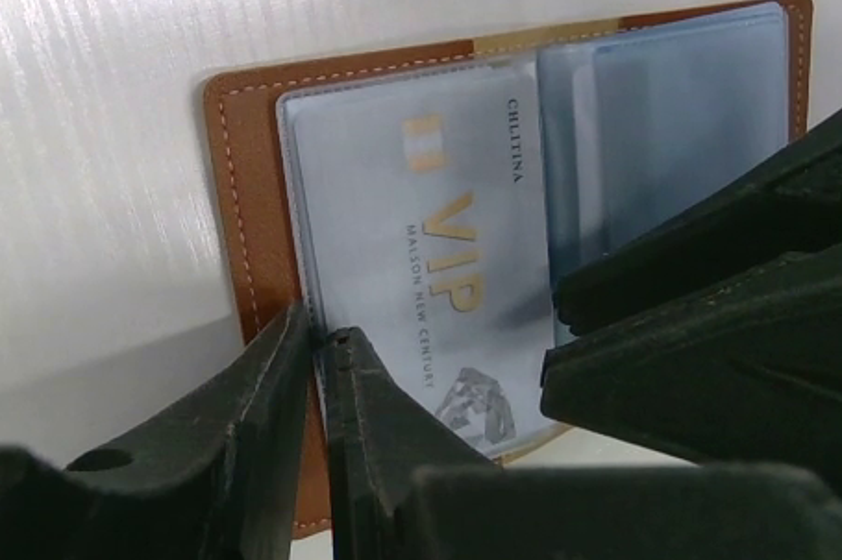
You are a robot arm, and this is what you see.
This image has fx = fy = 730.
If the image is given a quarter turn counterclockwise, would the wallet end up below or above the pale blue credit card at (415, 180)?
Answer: Below
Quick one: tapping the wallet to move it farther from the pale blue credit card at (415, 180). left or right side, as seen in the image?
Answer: Right
